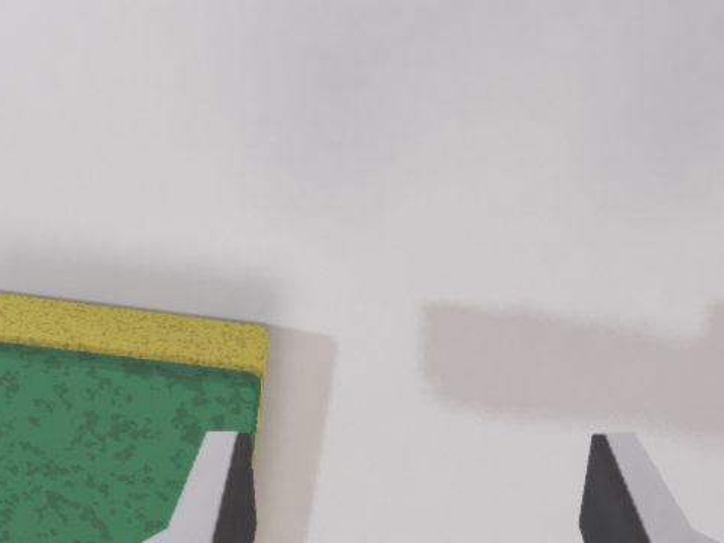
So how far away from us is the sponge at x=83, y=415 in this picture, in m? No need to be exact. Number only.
0.19

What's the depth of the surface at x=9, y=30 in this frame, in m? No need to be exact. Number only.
0.18

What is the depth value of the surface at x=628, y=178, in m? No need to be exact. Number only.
0.20

